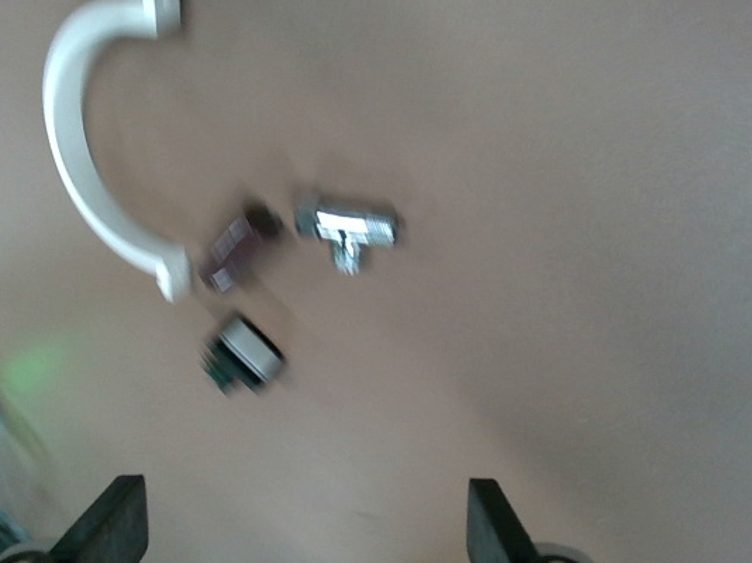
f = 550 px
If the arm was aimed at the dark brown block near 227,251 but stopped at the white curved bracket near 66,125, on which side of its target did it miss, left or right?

left

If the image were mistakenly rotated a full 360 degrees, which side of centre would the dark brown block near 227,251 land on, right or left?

left

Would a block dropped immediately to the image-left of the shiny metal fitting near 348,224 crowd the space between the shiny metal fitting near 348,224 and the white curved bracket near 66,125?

yes

